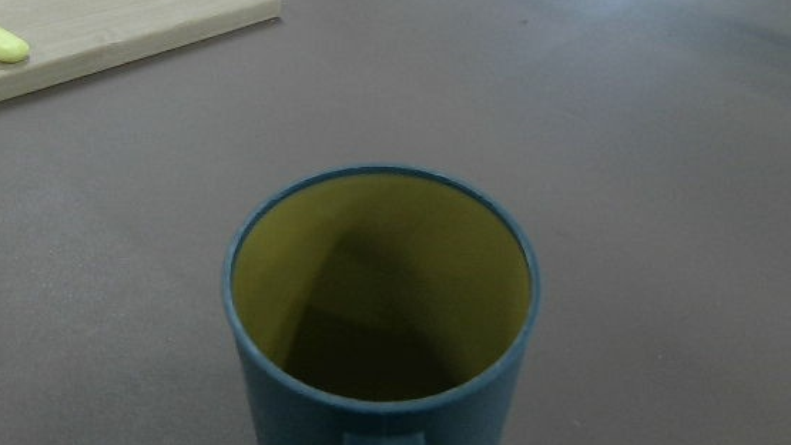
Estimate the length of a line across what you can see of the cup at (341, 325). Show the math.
True size ≈ 6.7 cm
Opposite edges: (231, 325), (532, 325)
Size in the image = 532 - 231 = 301 px
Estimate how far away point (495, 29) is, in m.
0.561
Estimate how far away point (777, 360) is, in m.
0.308
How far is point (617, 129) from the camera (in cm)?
45.8
